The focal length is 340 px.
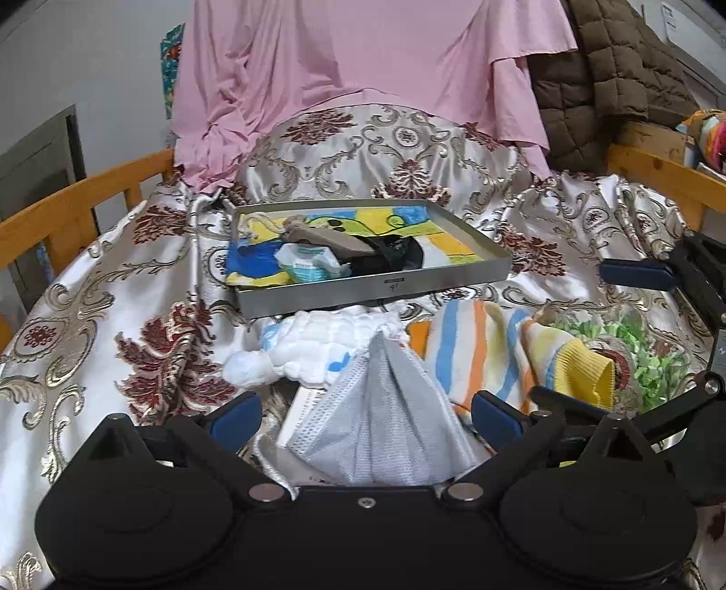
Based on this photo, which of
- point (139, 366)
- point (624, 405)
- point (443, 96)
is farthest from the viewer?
point (443, 96)

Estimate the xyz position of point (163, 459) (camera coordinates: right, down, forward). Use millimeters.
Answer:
(-58, 41, 77)

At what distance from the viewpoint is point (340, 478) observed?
156mm

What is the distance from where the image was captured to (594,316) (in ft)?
0.85

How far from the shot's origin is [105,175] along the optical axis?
0.44 meters

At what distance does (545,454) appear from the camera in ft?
0.25

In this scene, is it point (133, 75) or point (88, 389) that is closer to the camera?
point (88, 389)

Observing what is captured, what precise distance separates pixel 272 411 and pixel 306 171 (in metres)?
0.47

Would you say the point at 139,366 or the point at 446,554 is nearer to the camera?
the point at 446,554

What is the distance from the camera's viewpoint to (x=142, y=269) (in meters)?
0.31

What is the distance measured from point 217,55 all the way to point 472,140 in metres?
0.84

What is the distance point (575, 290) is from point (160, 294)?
0.47 metres

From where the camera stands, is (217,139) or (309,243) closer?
(309,243)

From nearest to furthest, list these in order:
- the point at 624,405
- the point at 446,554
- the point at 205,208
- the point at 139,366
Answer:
the point at 446,554 < the point at 624,405 < the point at 139,366 < the point at 205,208

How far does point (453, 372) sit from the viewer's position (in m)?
0.20

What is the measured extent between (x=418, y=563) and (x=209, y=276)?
35.7cm

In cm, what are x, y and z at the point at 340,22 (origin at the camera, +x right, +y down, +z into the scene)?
(-8.2, -87.6, 73.6)

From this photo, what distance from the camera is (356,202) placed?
552 mm

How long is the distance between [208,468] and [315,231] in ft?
0.98

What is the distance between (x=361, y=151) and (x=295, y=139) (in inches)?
6.10

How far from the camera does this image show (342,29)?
0.75 meters

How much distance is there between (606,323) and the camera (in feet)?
0.82

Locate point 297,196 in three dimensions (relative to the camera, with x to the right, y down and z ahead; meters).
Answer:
(-0.118, -0.199, 0.544)
